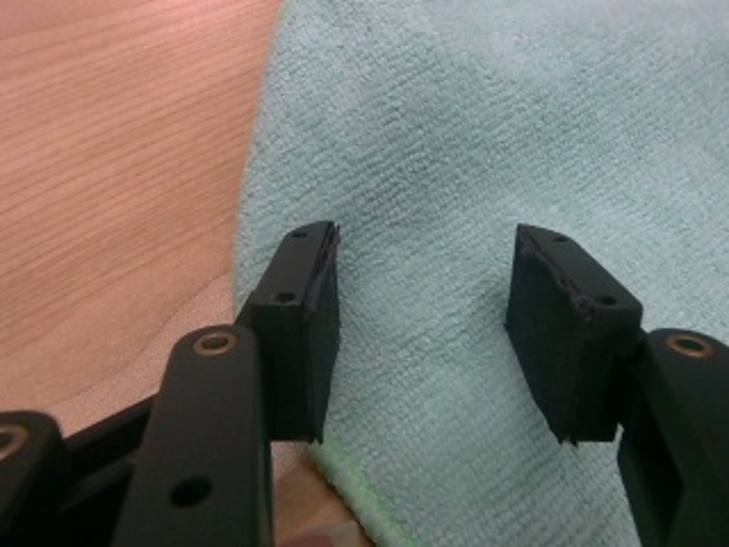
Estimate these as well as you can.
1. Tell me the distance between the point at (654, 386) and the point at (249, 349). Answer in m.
0.055 metres
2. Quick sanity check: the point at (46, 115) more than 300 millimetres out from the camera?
No
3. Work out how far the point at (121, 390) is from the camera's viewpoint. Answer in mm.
104 millimetres
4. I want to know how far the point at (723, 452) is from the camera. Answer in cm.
5.0 centimetres
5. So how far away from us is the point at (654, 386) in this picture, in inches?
2.5 inches
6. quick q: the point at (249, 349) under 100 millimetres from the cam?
Yes
